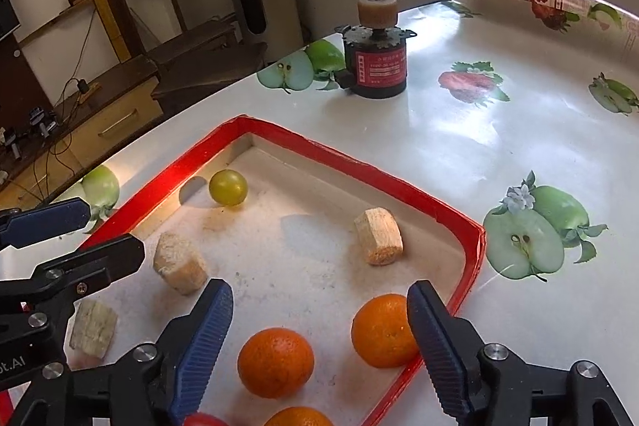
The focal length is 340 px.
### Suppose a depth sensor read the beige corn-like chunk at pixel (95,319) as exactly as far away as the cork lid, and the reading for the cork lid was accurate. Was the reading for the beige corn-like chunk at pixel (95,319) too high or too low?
too high

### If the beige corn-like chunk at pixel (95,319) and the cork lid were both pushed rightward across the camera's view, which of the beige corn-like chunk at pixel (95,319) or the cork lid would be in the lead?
the cork lid

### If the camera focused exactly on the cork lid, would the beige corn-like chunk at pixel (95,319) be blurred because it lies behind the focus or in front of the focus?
in front of the focus

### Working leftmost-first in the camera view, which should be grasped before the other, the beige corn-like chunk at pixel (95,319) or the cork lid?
the beige corn-like chunk

